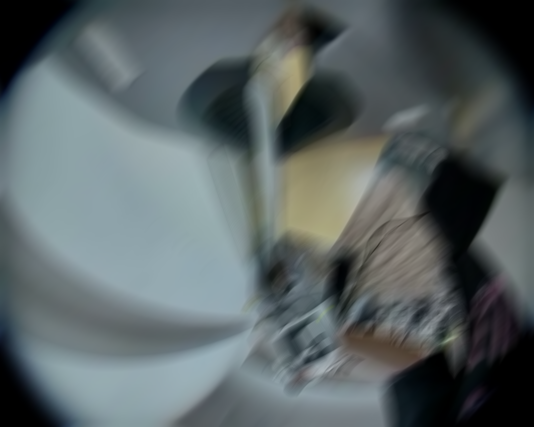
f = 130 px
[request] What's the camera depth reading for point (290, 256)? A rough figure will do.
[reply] Looks like 200 mm.
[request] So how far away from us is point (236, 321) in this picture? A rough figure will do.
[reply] It's about 1512 mm away.
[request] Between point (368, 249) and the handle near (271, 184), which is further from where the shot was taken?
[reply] It would be point (368, 249).
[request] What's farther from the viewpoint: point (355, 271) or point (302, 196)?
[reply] The farther one is point (355, 271).
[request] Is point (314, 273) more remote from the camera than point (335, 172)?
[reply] Yes
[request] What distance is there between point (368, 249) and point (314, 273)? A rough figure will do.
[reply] About 1281 mm apart.
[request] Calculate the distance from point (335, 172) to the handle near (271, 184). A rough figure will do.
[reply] Just about 267 mm.
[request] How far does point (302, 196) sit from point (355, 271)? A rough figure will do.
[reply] It comes to 2177 mm.
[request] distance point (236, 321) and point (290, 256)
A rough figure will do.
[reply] 2017 mm or so.
